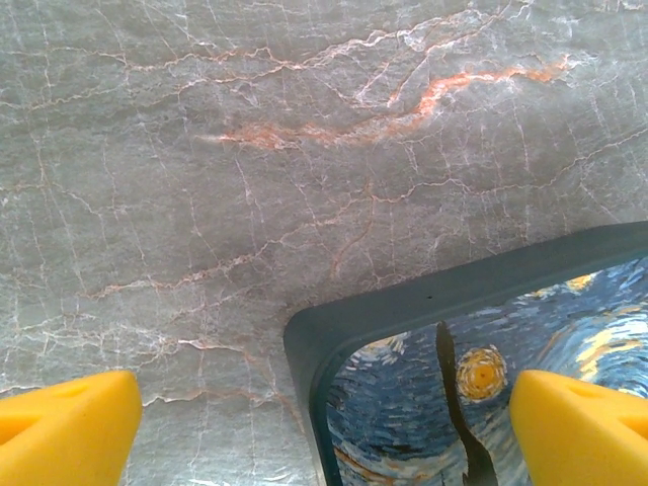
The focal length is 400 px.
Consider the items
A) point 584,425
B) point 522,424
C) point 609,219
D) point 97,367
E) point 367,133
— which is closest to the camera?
point 584,425

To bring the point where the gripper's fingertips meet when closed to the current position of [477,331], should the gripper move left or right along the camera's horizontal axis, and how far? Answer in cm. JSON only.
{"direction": "right", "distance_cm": 3.5}

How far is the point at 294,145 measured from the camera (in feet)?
0.531

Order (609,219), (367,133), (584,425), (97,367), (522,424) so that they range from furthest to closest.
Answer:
(609,219), (367,133), (97,367), (522,424), (584,425)

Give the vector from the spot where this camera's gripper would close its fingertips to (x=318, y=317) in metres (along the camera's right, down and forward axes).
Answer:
(-0.001, -0.008, 0.050)

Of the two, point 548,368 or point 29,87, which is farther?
point 29,87

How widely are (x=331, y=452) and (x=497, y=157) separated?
15.0 centimetres

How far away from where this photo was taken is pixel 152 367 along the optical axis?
0.146 m

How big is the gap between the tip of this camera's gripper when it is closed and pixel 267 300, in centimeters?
6.7

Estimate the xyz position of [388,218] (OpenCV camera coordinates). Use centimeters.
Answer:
(2.9, -1.1, 16.8)

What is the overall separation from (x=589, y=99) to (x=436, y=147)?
0.287 feet

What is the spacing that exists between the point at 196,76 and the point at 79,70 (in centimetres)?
4.2

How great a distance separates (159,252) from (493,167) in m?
0.147

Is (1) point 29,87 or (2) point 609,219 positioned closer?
(1) point 29,87

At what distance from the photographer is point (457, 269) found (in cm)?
16.3

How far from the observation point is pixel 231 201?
15.6 cm

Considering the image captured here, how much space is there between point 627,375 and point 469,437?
4.5 cm

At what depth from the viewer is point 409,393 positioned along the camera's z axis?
0.285 ft

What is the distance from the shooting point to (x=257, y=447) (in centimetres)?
15.2

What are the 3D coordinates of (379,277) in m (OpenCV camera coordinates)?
(0.025, 0.014, 0.166)

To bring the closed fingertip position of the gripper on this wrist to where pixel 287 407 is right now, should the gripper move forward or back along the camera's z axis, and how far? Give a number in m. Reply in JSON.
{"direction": "forward", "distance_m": 0.062}

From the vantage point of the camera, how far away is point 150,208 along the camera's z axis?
5.88 inches

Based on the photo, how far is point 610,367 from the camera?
9.7 cm

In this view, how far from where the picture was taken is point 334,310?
14.6 centimetres

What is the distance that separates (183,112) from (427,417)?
13.5cm

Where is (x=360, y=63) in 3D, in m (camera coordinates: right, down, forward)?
(0.018, -0.077, 0.170)

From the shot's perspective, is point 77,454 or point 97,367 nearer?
point 77,454
